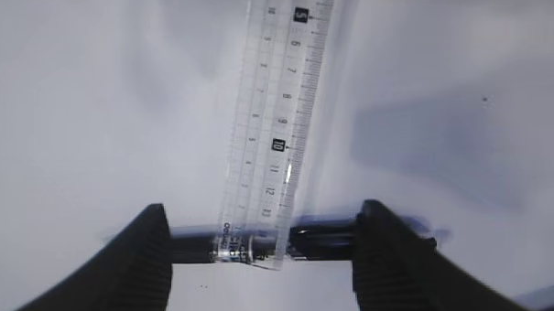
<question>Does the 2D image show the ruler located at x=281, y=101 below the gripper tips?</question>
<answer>no</answer>
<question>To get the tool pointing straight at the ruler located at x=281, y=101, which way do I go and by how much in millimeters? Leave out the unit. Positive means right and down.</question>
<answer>+11, -6</answer>
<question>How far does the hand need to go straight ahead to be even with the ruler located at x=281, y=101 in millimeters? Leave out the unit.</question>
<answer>65</answer>
